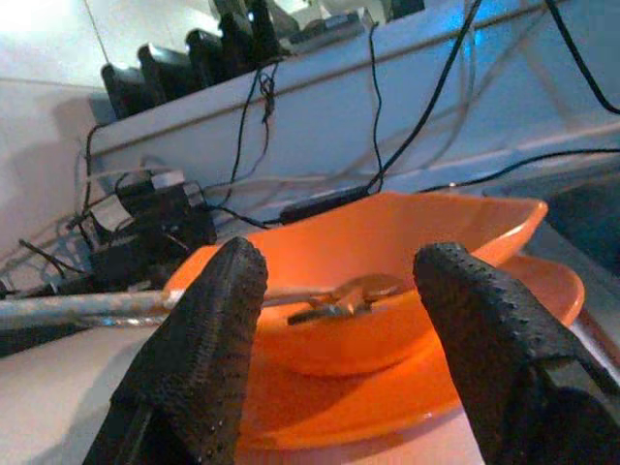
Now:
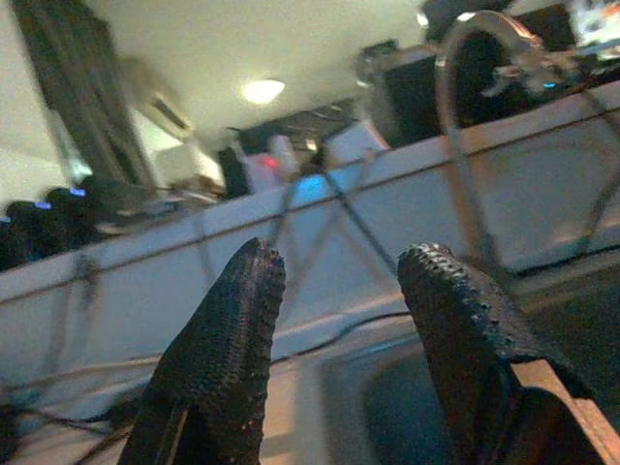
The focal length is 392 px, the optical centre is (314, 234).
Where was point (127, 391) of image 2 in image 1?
[297, 202]
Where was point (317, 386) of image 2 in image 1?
hidden
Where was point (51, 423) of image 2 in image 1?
[238, 221]
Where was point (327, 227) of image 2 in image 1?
[512, 49]
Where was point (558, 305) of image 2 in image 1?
out of view
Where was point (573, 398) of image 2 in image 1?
on the gripper
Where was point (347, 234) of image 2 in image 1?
[534, 58]
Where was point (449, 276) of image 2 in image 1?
on the gripper
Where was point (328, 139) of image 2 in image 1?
out of view
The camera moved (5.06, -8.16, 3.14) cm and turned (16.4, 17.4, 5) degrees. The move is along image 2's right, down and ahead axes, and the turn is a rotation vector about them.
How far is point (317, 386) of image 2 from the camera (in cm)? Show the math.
In image 1: hidden, so can't triangulate
Depth by eye: about 43.4 cm
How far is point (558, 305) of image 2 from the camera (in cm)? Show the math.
In image 1: out of view, so can't triangulate
Depth by eye: about 47.4 cm
